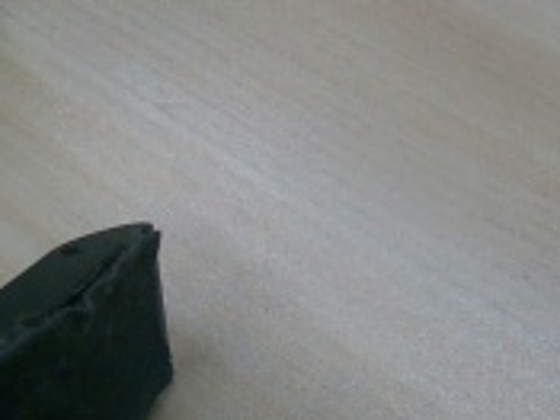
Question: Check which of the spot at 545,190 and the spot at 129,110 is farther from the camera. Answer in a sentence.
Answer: My answer is the spot at 129,110.

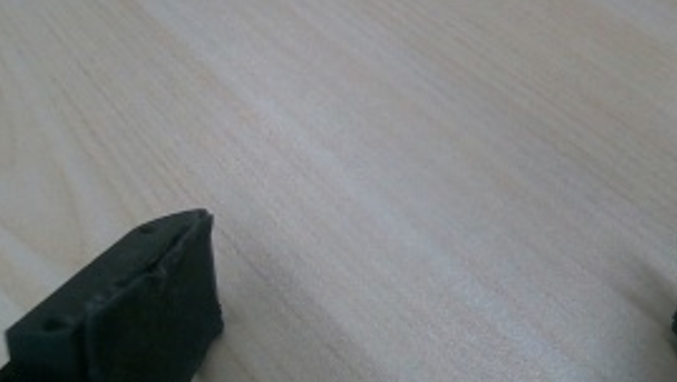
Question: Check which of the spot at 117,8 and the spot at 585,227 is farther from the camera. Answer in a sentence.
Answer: My answer is the spot at 117,8.

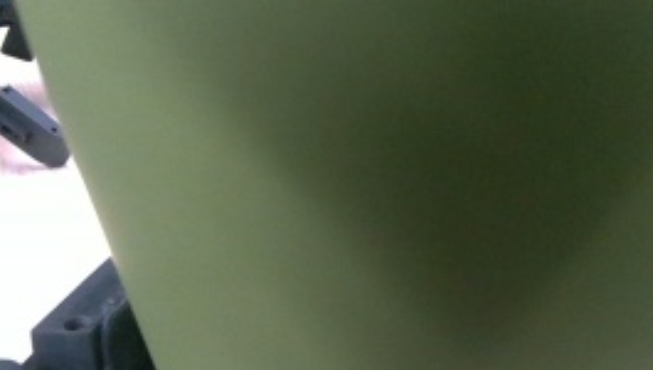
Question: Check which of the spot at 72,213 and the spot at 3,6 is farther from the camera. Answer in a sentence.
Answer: My answer is the spot at 3,6.

